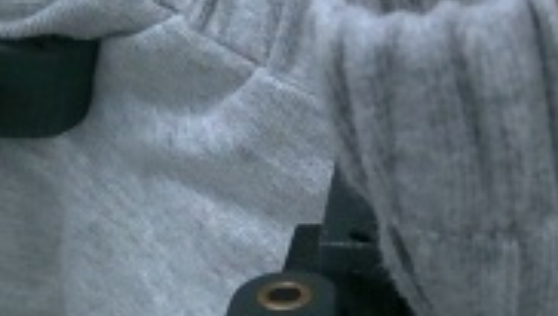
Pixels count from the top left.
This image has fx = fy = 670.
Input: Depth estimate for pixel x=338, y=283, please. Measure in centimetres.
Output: 7.9 centimetres.
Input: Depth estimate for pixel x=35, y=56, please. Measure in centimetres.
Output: 11.7 centimetres.
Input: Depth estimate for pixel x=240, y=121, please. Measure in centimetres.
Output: 11.4 centimetres.
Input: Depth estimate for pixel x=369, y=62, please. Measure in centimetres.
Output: 6.0 centimetres.
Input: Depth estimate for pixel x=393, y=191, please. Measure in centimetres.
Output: 6.4 centimetres.
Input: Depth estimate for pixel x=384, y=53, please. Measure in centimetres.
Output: 6.0 centimetres.
